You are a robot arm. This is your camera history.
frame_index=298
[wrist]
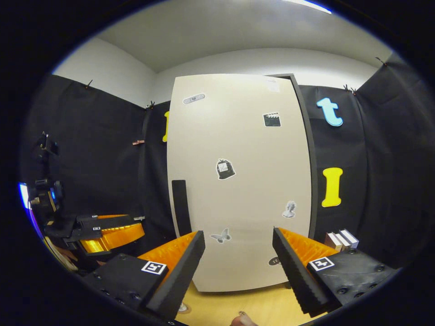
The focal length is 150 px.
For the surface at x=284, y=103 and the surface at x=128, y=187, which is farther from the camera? the surface at x=128, y=187
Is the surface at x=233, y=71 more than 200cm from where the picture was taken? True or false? false
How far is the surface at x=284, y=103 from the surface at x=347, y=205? 100.3cm
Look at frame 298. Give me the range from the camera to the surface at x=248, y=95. 38.9cm
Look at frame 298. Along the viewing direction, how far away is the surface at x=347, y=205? 71.5cm
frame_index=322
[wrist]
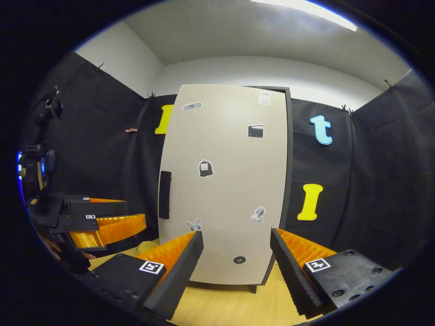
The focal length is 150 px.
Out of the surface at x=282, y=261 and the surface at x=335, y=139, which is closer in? the surface at x=282, y=261
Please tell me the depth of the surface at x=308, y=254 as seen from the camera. 7.6cm
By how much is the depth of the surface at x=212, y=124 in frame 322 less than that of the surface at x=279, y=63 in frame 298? 63.4cm
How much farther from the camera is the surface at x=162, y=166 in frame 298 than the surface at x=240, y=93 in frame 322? 68.5cm
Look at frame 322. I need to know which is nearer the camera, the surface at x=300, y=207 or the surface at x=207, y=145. the surface at x=207, y=145
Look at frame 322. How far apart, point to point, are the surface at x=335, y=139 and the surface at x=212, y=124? 108.5cm
